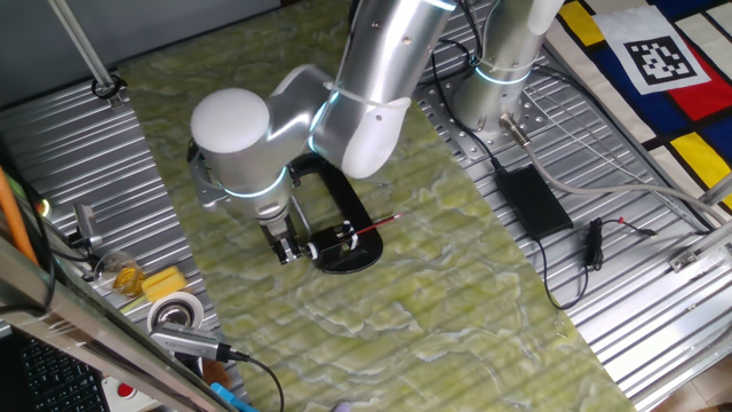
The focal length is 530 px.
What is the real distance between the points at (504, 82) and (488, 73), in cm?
3.9
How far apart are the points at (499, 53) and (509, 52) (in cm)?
2.0
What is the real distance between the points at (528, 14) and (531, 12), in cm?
0.8
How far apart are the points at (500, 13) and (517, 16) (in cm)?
4.4
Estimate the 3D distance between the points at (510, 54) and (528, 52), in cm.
3.5
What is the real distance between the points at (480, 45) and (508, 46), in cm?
6.9
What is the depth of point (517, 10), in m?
0.923
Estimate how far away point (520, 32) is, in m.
0.959
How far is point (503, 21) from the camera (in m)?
0.964
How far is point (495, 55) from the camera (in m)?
1.024
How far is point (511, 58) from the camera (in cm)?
101.7
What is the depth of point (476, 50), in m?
1.076
